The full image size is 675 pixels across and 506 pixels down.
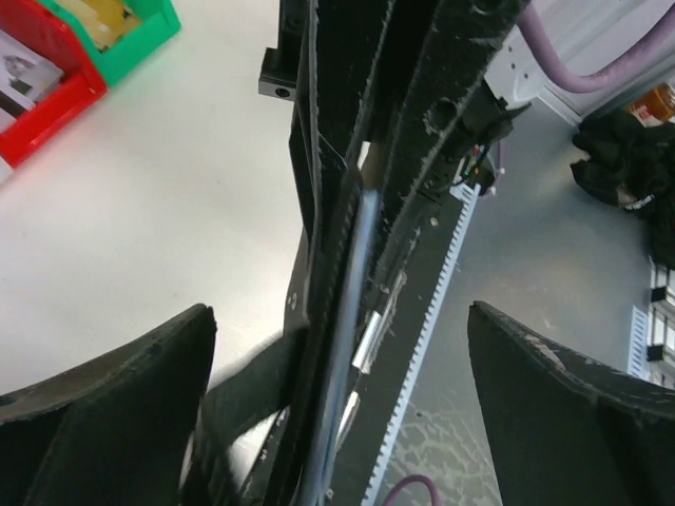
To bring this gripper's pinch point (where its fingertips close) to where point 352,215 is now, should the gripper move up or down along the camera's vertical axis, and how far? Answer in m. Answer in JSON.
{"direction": "up", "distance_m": 0.030}

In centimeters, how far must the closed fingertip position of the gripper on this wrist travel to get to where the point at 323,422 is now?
4.2

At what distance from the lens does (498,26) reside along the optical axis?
11.3cm

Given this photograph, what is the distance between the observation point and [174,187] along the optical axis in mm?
476

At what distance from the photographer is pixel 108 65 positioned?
44.9 centimetres

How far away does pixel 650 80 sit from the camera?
75.6 cm

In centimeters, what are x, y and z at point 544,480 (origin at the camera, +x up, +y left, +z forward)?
(-4.6, -4.2, 9.0)

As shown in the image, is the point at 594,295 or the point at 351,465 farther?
the point at 594,295

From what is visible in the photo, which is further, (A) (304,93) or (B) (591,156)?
(B) (591,156)

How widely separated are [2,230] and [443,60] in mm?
424

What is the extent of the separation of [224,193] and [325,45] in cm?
39.7

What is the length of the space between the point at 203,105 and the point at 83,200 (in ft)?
0.560

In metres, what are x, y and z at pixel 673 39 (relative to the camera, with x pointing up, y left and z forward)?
(0.336, -0.528, 0.701)

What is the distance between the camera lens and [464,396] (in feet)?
1.768

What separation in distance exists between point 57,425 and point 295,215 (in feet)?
1.518

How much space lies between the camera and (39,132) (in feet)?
1.340

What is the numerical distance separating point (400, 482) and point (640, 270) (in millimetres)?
595

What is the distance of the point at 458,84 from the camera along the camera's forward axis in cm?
12.3

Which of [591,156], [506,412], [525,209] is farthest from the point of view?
[591,156]

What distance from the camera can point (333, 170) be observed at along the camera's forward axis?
0.135 meters

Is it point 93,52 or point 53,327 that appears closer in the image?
point 53,327

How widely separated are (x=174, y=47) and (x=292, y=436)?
0.531 m

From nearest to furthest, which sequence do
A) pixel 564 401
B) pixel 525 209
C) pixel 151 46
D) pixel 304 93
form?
pixel 564 401
pixel 304 93
pixel 151 46
pixel 525 209

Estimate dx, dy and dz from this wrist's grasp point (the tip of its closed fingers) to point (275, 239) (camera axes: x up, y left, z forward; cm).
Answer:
(3.4, 6.8, 35.6)

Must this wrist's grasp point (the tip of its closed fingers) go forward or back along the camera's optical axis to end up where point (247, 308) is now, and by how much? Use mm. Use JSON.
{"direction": "forward", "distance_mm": 317}

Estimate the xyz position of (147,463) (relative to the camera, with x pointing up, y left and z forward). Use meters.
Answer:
(-0.045, 0.041, 0.097)

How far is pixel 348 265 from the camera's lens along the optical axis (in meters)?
0.125
